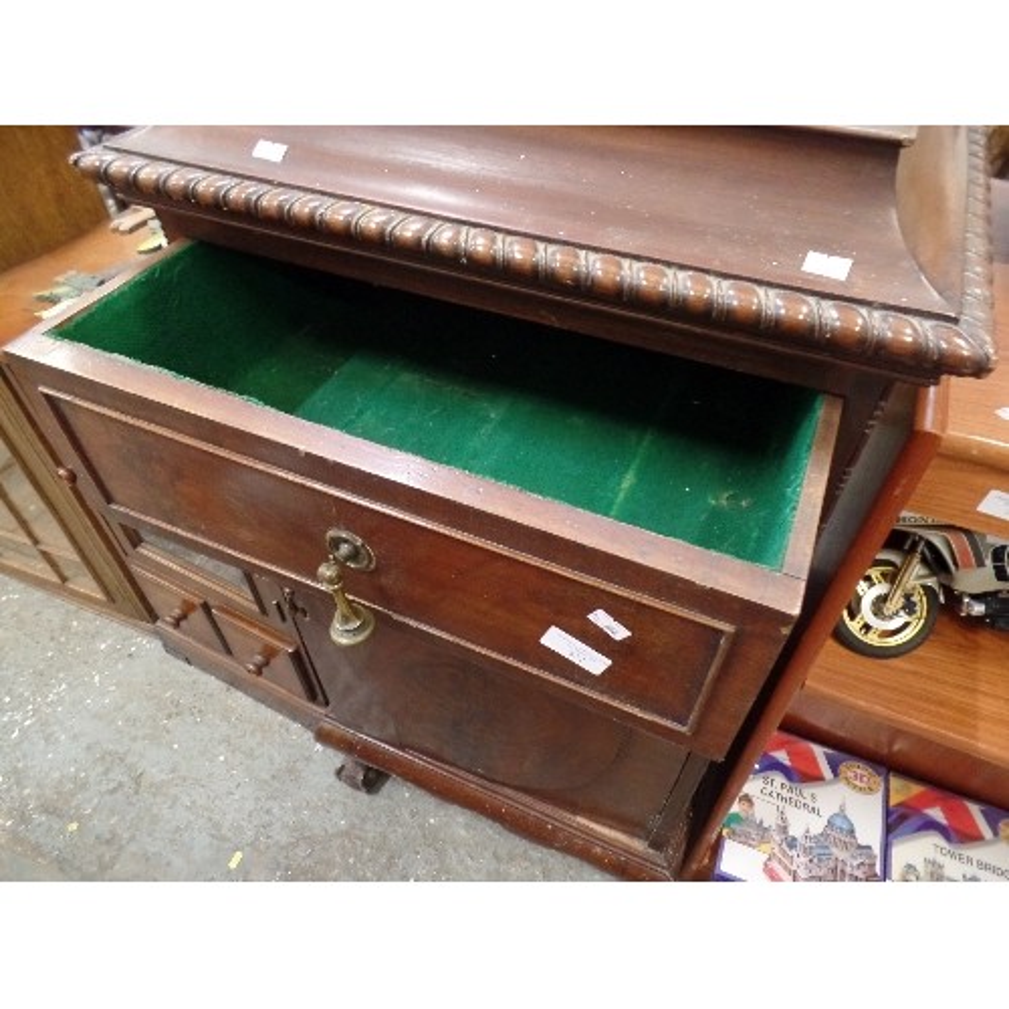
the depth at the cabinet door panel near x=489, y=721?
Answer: ~74.2 centimeters.
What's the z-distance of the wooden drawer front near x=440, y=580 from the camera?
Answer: ~55.8 centimeters.
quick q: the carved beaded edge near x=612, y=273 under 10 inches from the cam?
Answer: No.
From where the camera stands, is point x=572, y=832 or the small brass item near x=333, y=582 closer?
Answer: The small brass item near x=333, y=582.
